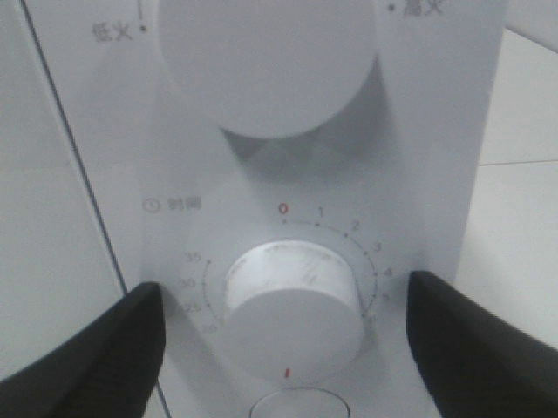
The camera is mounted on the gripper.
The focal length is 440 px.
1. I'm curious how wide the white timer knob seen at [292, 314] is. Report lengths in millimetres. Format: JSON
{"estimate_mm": 34}
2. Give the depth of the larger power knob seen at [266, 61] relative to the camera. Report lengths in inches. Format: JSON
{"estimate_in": 2.9}
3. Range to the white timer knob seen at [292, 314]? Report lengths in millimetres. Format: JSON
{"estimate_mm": 106}
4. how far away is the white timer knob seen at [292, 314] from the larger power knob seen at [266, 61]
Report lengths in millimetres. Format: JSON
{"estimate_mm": 61}
